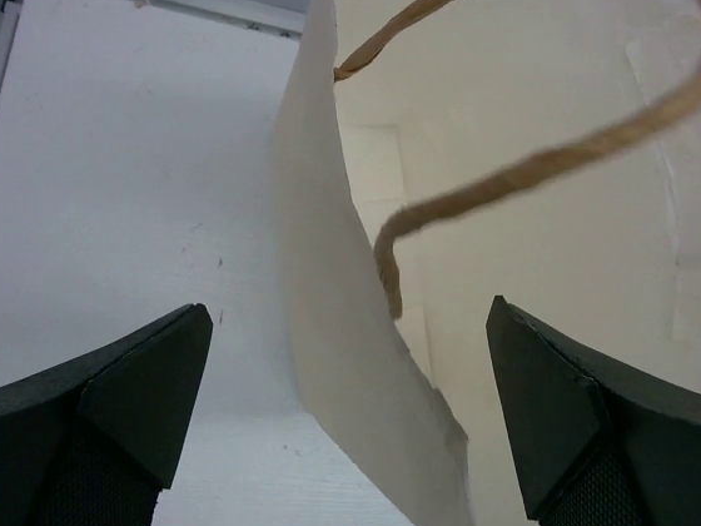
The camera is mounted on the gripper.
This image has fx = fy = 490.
Q: Which of the two, the surface at (227,188) or the surface at (114,377), is further from the camera?
A: The surface at (227,188).
Q: Let me know the depth of the surface at (242,63). Round it.
A: Approx. 18 inches.
Q: the surface at (134,319) further than 30 inches from cam
A: No.
